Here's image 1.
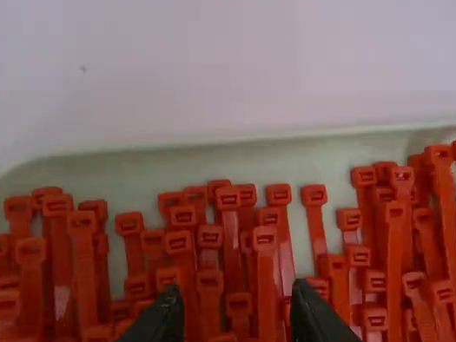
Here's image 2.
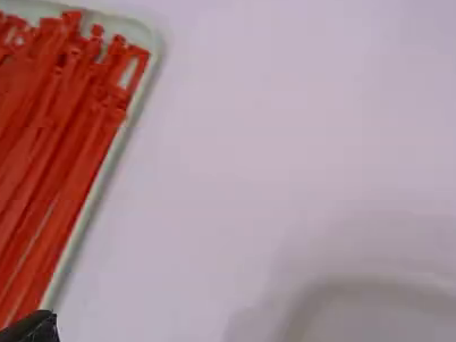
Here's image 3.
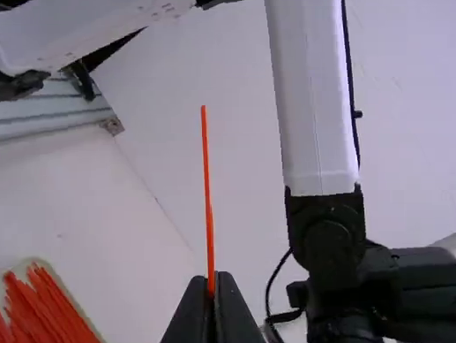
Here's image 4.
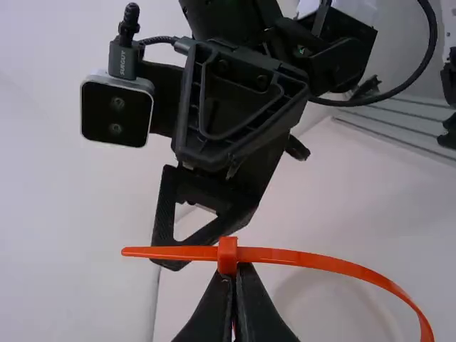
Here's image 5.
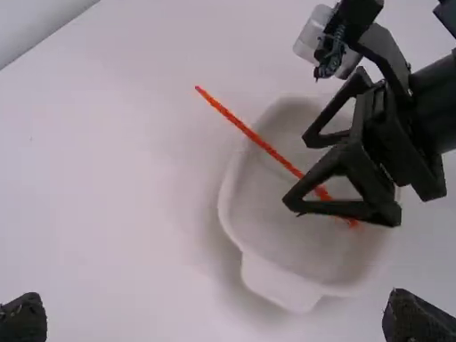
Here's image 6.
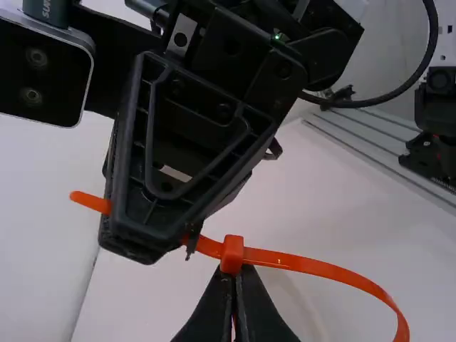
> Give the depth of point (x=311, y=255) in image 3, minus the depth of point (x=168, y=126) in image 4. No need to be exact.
0.07 m
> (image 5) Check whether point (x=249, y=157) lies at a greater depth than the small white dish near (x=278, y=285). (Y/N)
Y
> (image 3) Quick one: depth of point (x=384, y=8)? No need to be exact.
Around 0.70 m
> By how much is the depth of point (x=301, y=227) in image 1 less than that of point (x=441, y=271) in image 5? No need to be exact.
0.19 m
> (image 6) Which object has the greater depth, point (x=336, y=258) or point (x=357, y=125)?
Point (x=357, y=125)
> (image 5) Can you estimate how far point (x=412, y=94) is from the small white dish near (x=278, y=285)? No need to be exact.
Around 0.16 m
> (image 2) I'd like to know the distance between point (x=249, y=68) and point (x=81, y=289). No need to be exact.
Around 0.20 m
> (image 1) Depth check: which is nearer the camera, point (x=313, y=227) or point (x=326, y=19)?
Point (x=313, y=227)
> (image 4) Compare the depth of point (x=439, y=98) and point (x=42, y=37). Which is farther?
Point (x=42, y=37)
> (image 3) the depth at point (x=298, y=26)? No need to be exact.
Around 0.25 m
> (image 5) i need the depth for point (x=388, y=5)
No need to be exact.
Around 0.60 m
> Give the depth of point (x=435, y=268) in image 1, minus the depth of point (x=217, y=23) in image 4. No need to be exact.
-0.09 m
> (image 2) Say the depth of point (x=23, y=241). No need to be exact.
Around 0.33 m
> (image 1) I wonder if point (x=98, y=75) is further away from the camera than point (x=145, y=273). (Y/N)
Y
